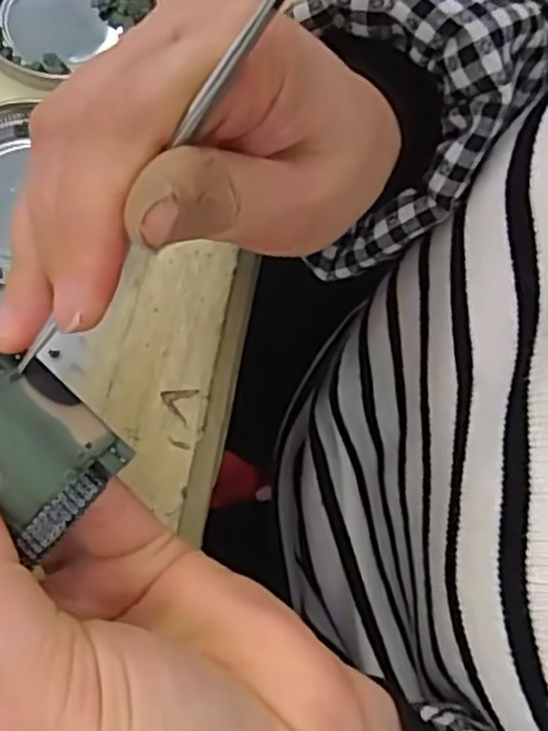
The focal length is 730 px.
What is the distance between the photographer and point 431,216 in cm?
23.8

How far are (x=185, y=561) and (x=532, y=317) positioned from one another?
0.109 meters

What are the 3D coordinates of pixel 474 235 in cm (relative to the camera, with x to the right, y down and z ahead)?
(5.6, -3.9, 22.7)

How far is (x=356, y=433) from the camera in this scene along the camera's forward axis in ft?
1.001

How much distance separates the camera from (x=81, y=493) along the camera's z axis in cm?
16.1

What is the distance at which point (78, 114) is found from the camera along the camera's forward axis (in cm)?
14.6

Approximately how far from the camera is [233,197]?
160 millimetres

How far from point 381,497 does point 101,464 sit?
14.5cm

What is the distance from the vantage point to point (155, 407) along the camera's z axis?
249mm

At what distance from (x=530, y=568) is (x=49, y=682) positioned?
10.8 cm

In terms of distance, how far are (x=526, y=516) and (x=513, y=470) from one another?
0.011 metres

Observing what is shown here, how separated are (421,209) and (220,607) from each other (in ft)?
0.445

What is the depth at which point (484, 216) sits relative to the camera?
0.225 metres

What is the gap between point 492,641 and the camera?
7.36 inches

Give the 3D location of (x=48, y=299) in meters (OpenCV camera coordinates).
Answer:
(-0.055, -0.016, 0.169)

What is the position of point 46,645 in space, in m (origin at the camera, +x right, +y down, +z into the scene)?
(-0.046, 0.056, 0.143)

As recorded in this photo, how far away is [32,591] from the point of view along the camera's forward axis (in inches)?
5.86

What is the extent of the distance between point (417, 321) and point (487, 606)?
10.1 cm
